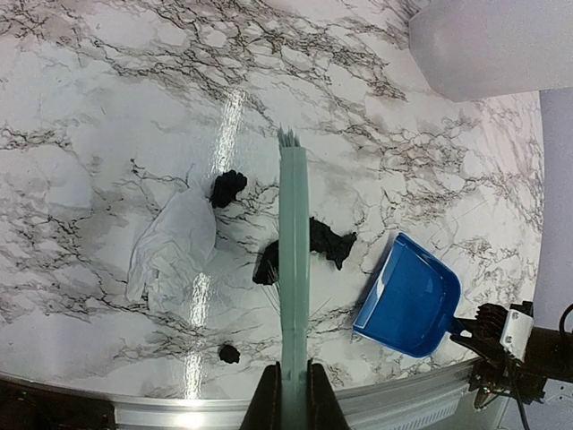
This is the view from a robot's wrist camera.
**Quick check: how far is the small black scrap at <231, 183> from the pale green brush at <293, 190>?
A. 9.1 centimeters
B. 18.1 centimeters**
B

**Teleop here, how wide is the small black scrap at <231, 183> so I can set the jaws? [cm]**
2.4 centimeters

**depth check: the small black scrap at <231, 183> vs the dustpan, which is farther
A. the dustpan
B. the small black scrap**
A

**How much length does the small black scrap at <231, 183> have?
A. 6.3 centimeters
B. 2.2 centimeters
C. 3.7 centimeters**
C

